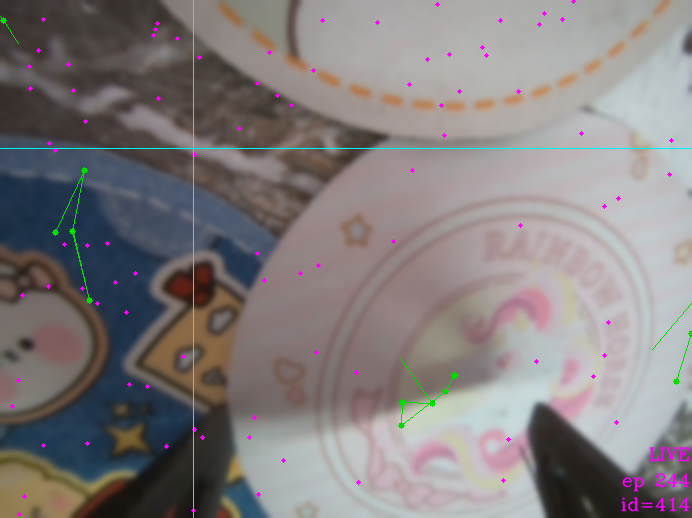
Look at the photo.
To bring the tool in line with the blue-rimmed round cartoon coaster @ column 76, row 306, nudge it left.
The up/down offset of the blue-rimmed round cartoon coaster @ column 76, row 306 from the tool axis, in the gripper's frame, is 4.0 centimeters up.
